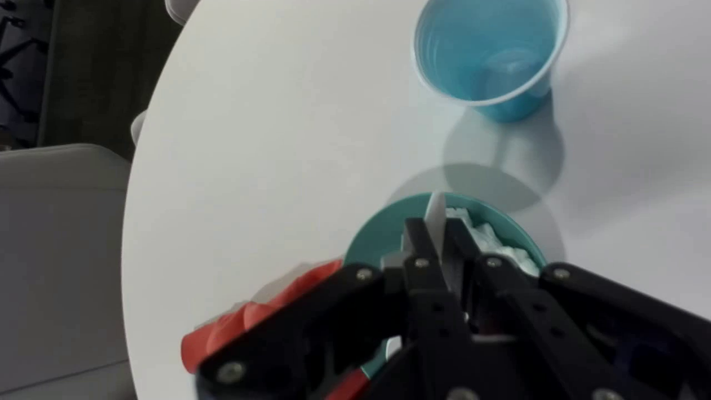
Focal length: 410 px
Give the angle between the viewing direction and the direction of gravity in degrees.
29

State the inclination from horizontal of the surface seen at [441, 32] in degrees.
78

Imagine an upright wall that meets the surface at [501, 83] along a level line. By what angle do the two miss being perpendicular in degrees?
9

